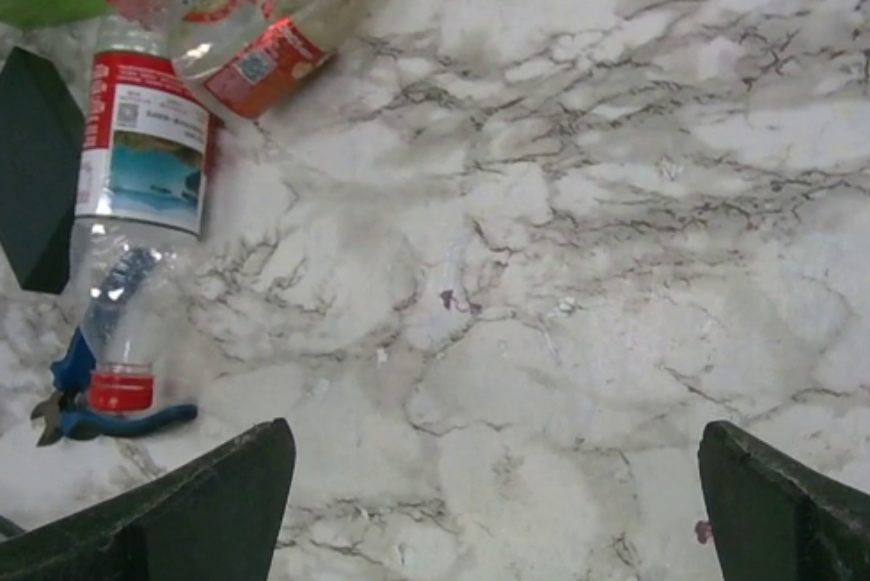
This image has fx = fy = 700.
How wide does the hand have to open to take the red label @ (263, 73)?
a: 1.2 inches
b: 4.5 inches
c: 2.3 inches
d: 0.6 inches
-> a
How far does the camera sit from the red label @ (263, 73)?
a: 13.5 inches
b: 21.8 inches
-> a
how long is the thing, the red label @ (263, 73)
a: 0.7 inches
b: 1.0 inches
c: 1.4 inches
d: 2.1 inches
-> d
